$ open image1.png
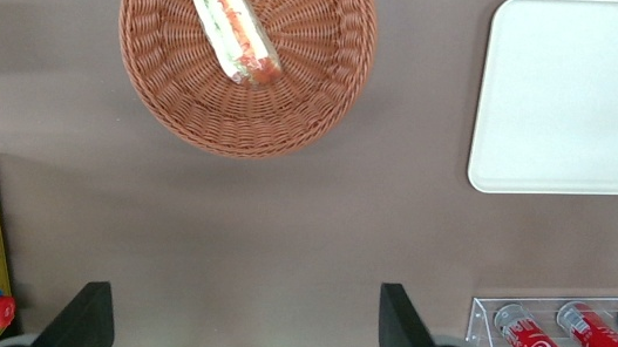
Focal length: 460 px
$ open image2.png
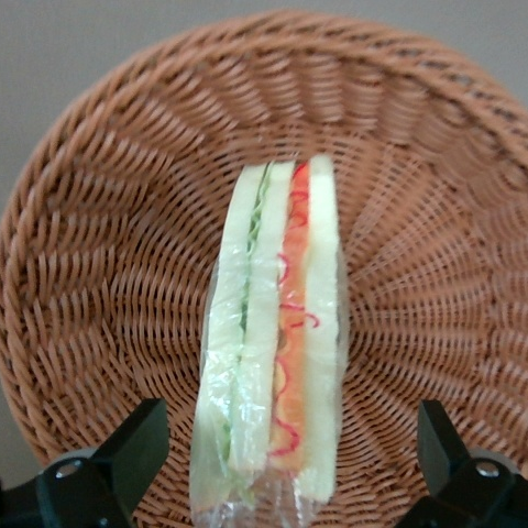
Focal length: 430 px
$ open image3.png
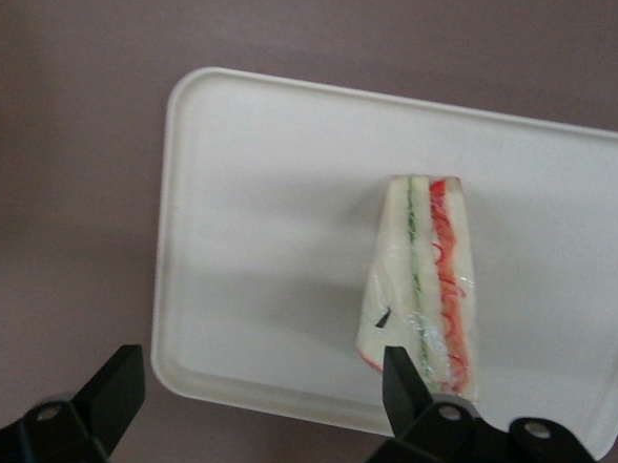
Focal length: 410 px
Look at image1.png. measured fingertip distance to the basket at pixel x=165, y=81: 17 inches
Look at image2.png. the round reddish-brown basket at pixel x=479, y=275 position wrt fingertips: 4 inches right, 1 inch up, 3 inches forward
